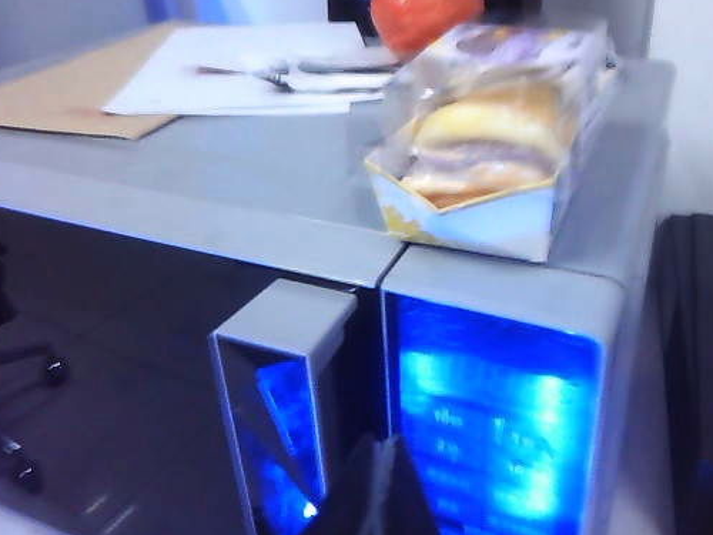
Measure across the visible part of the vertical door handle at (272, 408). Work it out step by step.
True size ≈ 3.9 cm
Opposite edges: (223, 402), (337, 416)
Size in pixels = √((337 - 223)² + (416 - 402)²) = 115 px
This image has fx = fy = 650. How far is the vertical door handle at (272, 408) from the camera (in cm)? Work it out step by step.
Distance from the camera = focal length · true size / size in pixels = 650 · 3.9 / 115 = 22.0 cm
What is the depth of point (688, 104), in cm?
60.5
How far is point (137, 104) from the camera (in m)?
0.37
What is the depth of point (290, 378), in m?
0.21
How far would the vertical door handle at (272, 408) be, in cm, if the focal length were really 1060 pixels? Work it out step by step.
Distance from the camera = focal length · true size / size in pixels = 1060 · 3.9 / 115 = 35.9 cm
